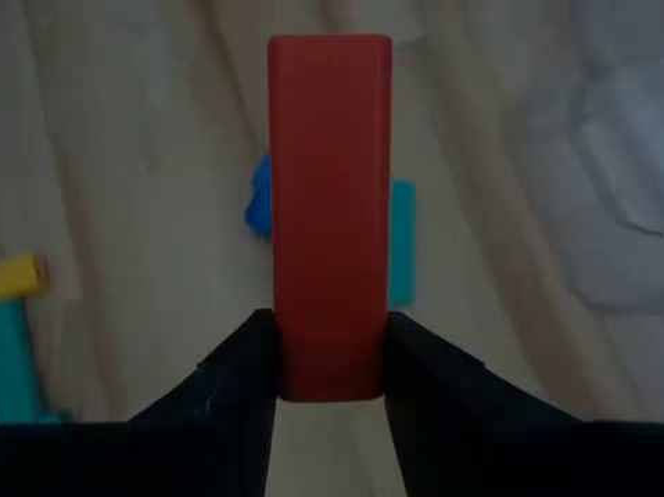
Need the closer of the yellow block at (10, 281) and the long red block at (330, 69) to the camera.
long red block
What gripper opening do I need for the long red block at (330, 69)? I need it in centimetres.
2.4
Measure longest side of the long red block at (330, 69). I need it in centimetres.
7.6
